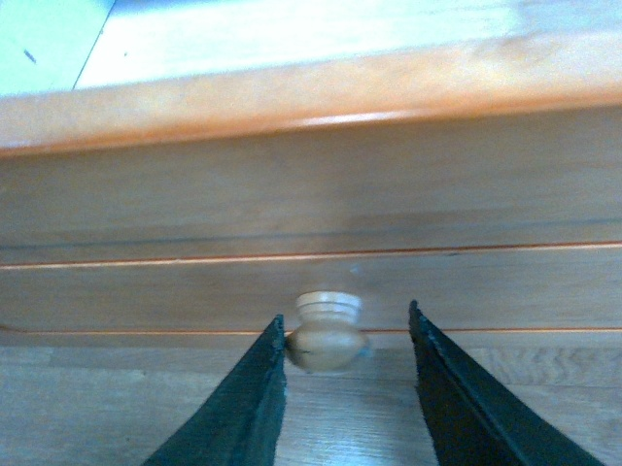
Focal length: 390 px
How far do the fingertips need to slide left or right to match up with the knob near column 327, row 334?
left 4 mm
